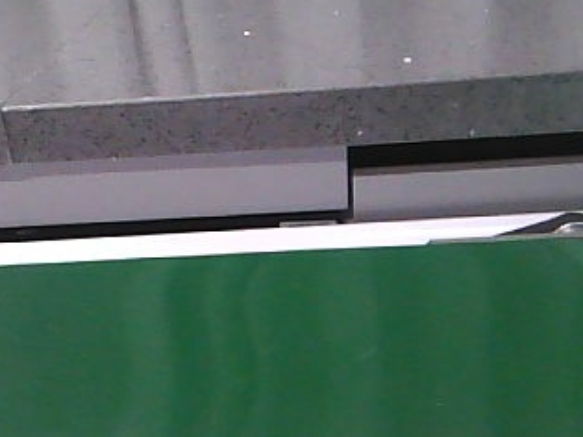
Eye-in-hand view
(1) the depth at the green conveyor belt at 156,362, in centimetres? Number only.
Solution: 34.8
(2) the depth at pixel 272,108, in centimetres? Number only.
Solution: 57.5
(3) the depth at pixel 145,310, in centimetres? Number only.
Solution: 38.4
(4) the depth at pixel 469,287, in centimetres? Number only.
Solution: 38.7
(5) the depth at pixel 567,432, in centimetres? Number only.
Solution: 29.5
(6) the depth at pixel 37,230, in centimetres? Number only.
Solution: 62.8
